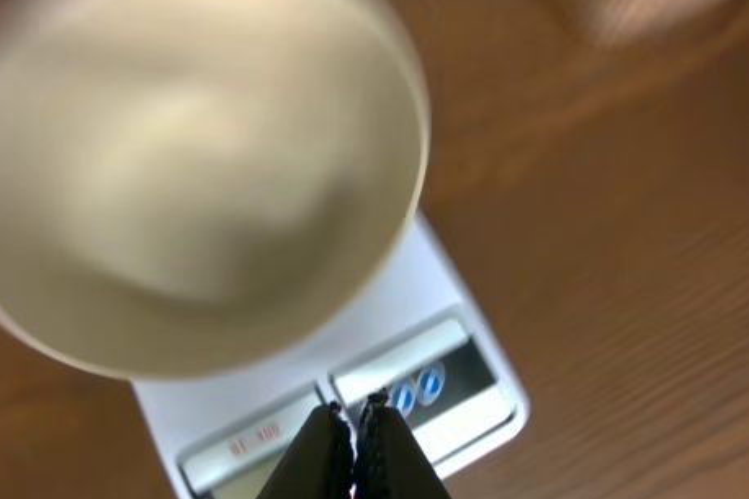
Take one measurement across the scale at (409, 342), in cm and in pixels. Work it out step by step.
Real size ≈ 15.4 cm
Edge pixels: (178, 496), (481, 318)
Size in the image = √((481 - 178)² + (496 - 318)²) = 351 px
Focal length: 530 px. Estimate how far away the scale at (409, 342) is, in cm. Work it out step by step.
Depth = focal length × real size / size in the image = 530 × 15.4 / 351 = 23.3 cm
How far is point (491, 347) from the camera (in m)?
0.244
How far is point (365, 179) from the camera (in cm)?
23.2
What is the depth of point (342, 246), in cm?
23.2
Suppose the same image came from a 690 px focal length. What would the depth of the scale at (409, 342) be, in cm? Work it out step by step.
Depth = focal length × real size / size in the image = 690 × 15.4 / 351 = 30.3 cm
